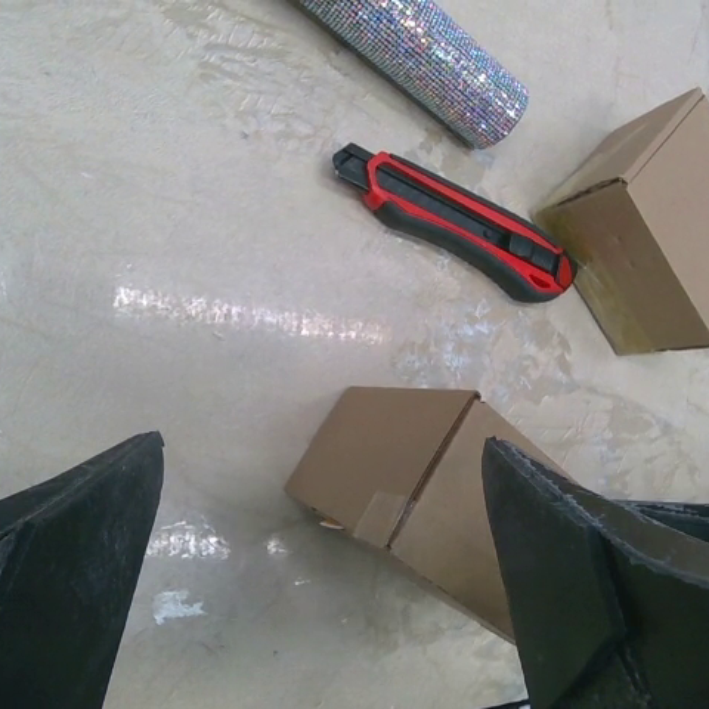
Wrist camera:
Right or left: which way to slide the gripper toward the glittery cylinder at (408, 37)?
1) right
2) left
1
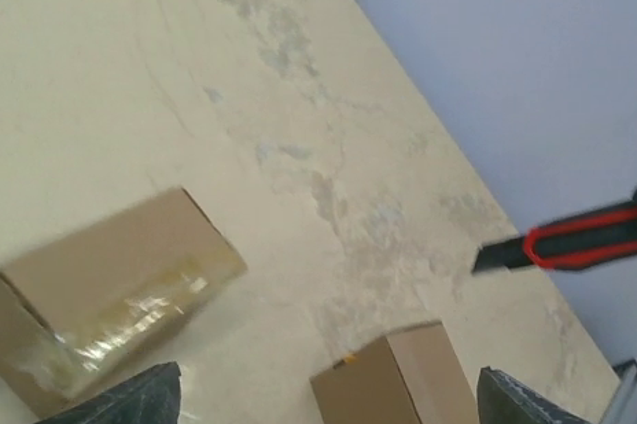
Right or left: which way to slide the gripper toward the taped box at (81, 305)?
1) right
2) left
2
